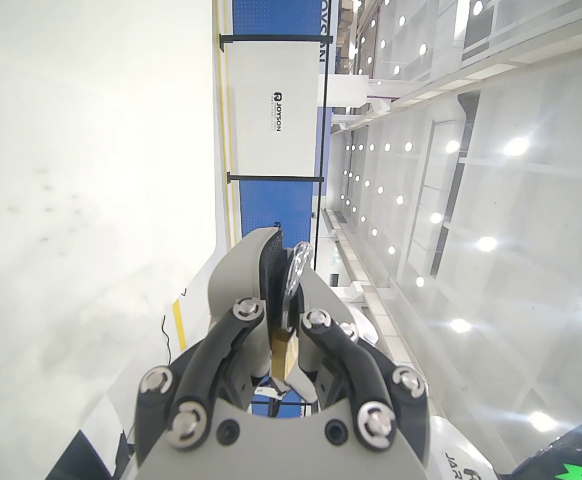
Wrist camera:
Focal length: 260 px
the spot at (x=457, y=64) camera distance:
7.94 metres.
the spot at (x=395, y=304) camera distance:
10.49 metres.
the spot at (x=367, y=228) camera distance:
12.78 metres.
